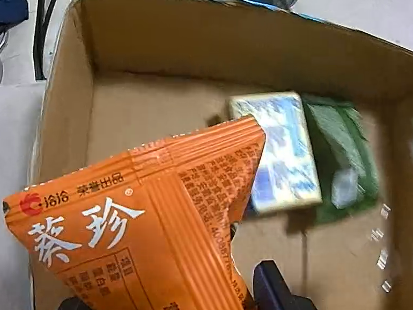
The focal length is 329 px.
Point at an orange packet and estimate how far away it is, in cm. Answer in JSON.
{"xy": [150, 273], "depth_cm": 7.5}
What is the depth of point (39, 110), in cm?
27.1
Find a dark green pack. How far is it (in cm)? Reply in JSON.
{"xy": [342, 160], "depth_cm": 25.5}
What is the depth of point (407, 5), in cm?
140.4
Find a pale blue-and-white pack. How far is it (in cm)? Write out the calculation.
Position in the image: (280, 150)
Endpoints: (264, 93), (286, 210)
Apparent size = √((286 − 264)² + (210 − 93)²) = 119 px
Physical size ≈ 9.4 cm
Distance from the camera = focal length × physical size ÷ apparent size = 329 × 9.4 ÷ 119 = 26.0 cm
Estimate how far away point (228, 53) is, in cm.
24.8
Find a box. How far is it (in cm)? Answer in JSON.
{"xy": [288, 41], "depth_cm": 22.7}
